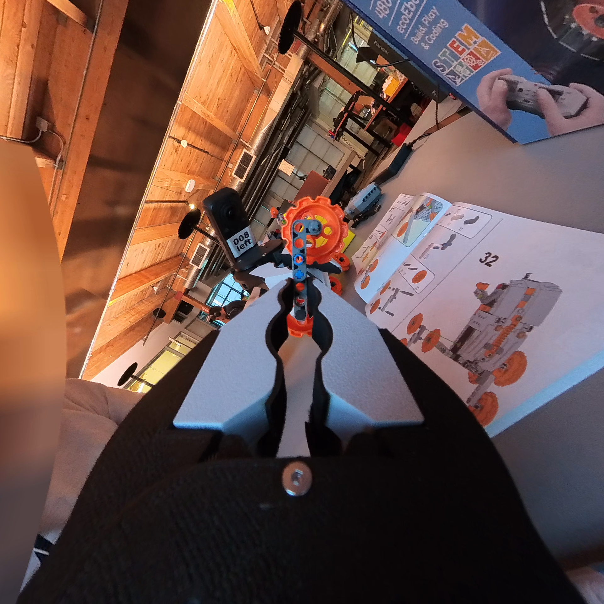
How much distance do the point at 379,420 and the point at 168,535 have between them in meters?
0.048

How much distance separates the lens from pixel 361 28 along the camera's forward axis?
4.702m

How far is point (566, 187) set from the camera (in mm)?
134

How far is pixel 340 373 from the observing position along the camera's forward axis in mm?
77

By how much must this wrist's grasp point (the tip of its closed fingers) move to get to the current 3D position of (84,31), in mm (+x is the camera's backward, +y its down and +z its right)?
(-2044, -2329, -1888)

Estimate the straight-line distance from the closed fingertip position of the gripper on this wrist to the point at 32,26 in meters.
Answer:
3.633

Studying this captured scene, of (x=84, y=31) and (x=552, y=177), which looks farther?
(x=84, y=31)

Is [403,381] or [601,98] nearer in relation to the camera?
[403,381]

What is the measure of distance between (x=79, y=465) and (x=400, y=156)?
27.51 inches

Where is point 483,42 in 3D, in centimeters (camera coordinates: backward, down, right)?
(-13.1, -13.4, 9.4)

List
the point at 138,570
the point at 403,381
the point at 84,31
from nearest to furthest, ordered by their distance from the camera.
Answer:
1. the point at 138,570
2. the point at 403,381
3. the point at 84,31

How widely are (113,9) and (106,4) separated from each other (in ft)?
0.170

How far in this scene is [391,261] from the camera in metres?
0.270

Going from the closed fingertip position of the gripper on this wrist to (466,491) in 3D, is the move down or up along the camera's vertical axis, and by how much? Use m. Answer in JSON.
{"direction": "down", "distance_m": 0.052}

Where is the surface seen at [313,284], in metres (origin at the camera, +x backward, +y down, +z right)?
(-0.122, -0.008, 0.005)

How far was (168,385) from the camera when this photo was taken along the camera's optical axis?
0.243 feet

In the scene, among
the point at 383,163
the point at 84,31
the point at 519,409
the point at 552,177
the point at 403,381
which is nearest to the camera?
the point at 403,381

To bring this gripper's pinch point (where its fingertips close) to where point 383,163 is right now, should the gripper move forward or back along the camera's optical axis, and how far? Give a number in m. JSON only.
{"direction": "forward", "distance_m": 0.433}

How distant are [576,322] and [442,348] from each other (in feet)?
0.198

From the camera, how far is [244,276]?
0.941ft

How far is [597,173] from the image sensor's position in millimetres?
123

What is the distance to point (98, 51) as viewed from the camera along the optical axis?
2242 millimetres

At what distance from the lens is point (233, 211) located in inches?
11.96

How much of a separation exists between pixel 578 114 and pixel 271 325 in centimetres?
19.8

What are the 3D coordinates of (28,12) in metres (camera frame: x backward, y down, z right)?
(-1.981, -2.261, -2.138)

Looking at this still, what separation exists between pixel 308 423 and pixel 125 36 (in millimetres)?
3500
